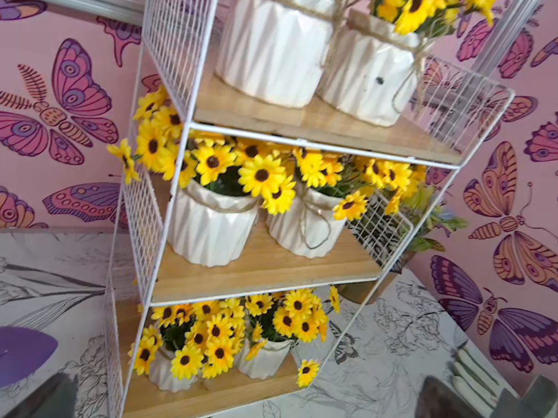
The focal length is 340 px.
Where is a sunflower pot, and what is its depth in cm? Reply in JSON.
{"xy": [278, 31], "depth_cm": 25.0}
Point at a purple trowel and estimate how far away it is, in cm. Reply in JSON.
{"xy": [8, 352], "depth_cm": 44.9}
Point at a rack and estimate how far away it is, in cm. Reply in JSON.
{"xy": [176, 33], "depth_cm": 26.0}
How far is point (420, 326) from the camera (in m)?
0.771
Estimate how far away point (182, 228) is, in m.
0.337
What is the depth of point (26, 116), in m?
0.558
